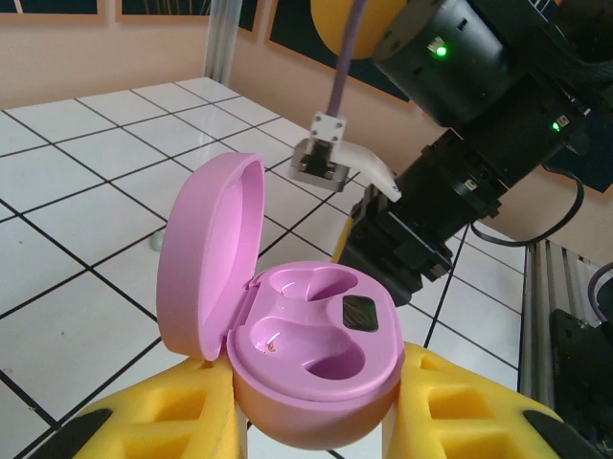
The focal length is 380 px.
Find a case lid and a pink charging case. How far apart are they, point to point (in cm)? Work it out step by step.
Case lid: pixel (228, 217), depth ≈ 10.0 cm
Pink charging case: pixel (309, 332), depth ≈ 8.8 cm
Offset in the image plane ≈ 3.4 cm
Depth offset = 10.0 − 8.8 = 1.2 cm
Distance = √(offset in the image plane² + depth offset²) = √(3.4² + 1.2²) = 3.6 cm
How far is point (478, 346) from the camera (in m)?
0.414
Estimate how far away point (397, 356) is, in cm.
8.1
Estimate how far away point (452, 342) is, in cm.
40.7
